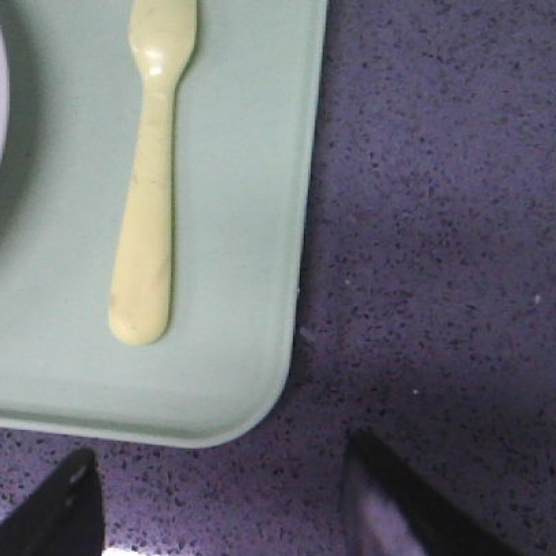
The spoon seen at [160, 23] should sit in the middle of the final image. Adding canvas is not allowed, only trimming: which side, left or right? right
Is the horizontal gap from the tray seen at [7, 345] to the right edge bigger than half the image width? yes
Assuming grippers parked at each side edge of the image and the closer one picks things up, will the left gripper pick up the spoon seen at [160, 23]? yes
